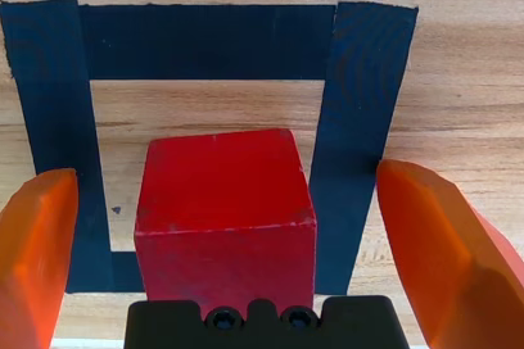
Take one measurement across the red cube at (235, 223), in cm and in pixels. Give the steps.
Actual span: about 4.1 cm
Edges: (135, 231), (315, 218)
Apparent span = sqrt((315 - 135)^2 + (231 - 218)^2) = 180 px
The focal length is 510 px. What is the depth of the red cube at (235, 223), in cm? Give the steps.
Distance = focal length * actual span / apparent span = 510 * 4.1 / 180 = 11.6 cm
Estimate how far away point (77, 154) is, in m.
0.148
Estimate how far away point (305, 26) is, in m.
0.125
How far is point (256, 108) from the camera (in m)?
0.139
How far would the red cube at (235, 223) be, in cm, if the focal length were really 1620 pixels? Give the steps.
Distance = focal length * actual span / apparent span = 1620 * 4.1 / 180 = 36.9 cm
